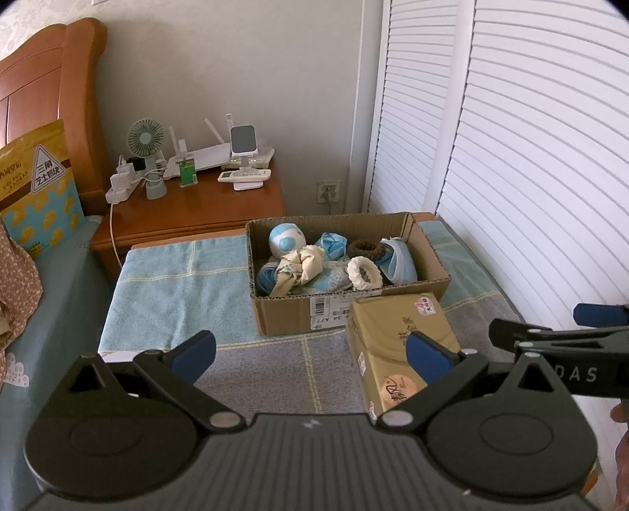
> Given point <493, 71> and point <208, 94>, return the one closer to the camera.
point <493, 71>
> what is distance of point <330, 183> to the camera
around 1.057 m
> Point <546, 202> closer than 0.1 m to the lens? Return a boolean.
false
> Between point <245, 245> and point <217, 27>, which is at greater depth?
point <217, 27>
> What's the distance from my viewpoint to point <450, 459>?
around 0.043 m
